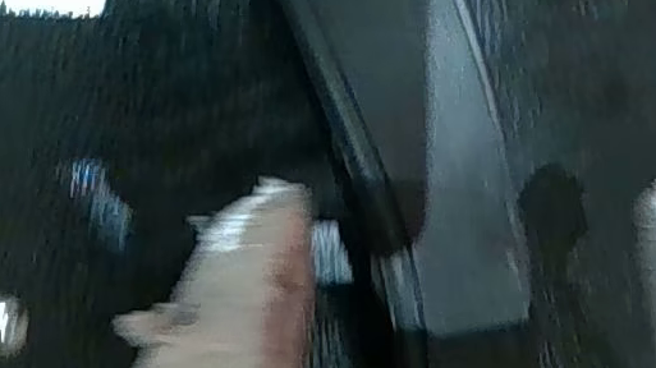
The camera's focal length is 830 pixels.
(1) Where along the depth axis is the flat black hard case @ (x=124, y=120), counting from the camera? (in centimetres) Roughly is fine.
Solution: 16 centimetres
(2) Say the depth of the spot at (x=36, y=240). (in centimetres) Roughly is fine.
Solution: 16 centimetres
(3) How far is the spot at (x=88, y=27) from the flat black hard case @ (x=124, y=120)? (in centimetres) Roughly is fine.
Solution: 2 centimetres
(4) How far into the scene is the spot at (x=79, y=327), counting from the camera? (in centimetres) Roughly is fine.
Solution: 16 centimetres
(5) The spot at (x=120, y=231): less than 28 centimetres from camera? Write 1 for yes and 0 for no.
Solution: 1
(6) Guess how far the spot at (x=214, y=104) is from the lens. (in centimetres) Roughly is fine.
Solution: 16 centimetres
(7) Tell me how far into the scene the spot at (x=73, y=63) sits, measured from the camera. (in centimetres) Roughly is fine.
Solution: 16 centimetres
